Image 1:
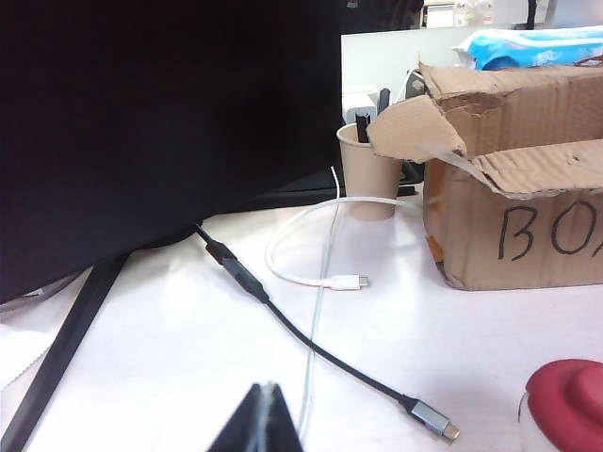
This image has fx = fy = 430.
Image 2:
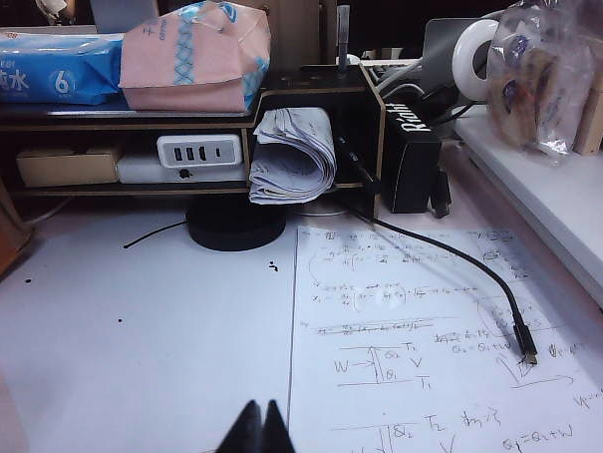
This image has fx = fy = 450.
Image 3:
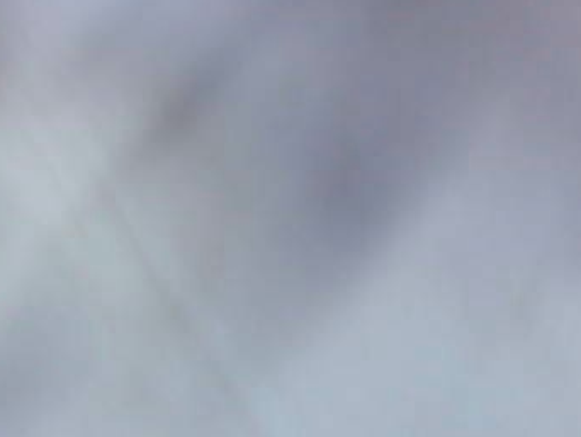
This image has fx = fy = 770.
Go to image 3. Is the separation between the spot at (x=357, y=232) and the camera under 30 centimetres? Yes
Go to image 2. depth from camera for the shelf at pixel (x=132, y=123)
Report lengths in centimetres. Around 41.5 centimetres
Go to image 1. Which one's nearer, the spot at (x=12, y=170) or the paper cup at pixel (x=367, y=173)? The spot at (x=12, y=170)
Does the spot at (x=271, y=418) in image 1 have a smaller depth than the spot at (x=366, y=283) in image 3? Yes
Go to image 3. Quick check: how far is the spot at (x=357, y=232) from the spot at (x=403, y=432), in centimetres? Around 4.2 centimetres
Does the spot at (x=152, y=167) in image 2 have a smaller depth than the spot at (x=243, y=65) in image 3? No
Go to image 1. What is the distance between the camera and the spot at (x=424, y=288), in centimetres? Around 36.9 centimetres
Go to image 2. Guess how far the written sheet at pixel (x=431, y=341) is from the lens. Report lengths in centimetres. Around 32.1 centimetres
